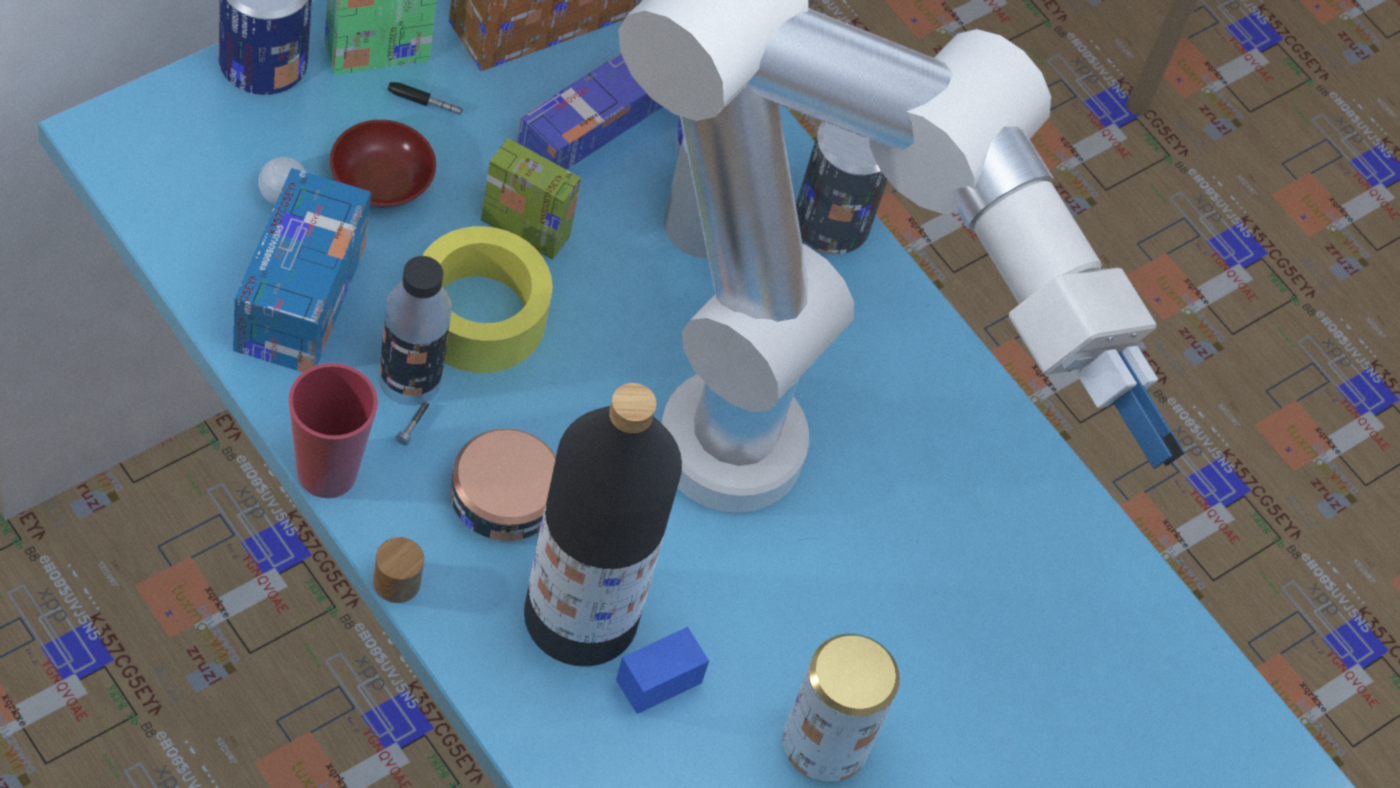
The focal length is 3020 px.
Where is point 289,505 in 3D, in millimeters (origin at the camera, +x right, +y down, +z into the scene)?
(-443, 120, 3252)

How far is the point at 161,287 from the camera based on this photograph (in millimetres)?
2391

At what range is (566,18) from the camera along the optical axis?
100.44 inches

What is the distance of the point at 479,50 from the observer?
2.533 meters

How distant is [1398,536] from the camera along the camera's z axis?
3.443 metres

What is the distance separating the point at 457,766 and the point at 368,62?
0.892 metres

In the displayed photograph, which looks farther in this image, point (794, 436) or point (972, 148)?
point (794, 436)

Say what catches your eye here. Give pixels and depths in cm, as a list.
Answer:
- can (840, 707): 214.9 cm
- box (301, 271): 232.7 cm

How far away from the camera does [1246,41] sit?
3801 mm

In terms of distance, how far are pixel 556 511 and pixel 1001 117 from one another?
16.29 inches

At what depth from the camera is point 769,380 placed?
2.190 meters

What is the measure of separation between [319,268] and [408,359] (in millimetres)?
102

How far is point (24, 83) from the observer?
2606 millimetres

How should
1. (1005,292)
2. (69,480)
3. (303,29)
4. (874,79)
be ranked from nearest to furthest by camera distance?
(874,79)
(303,29)
(69,480)
(1005,292)

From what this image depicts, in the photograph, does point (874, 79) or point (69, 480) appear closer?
point (874, 79)

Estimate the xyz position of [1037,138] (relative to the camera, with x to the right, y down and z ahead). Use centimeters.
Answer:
(41.1, -31.1, 366.9)

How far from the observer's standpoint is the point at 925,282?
8.213ft

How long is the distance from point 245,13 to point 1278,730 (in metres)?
0.991
